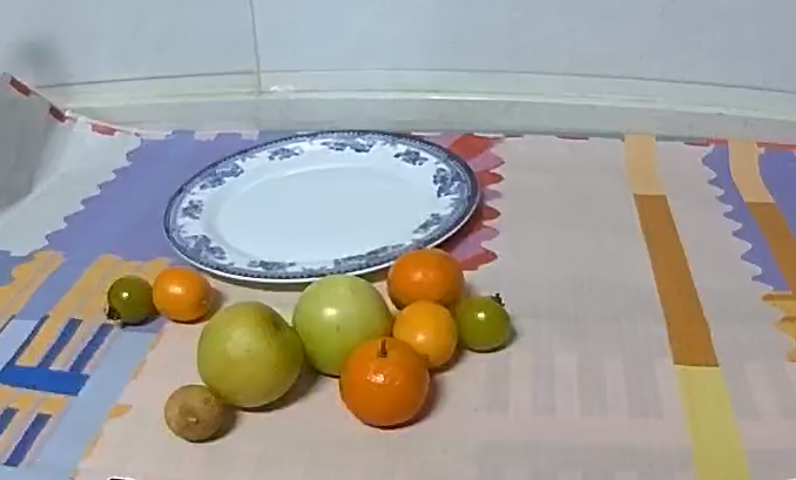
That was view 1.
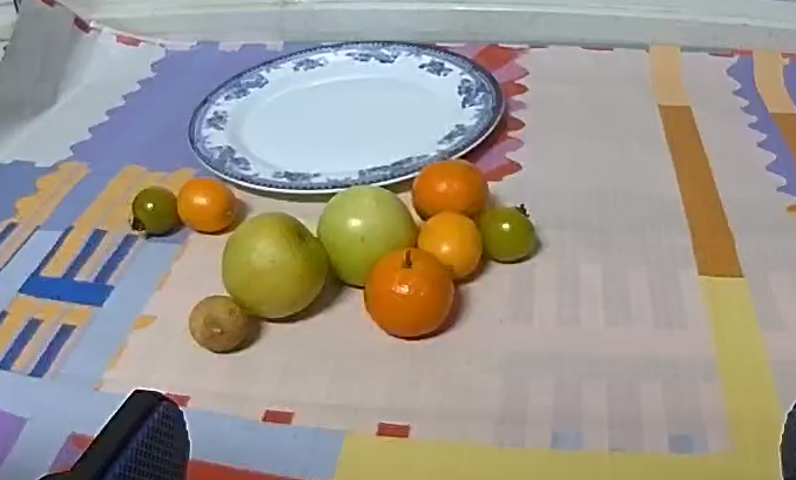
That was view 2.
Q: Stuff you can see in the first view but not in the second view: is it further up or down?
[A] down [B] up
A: [B]
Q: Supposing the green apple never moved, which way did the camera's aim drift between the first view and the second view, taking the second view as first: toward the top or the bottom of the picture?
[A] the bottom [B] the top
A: [B]
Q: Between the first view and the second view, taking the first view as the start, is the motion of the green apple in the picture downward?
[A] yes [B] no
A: [B]
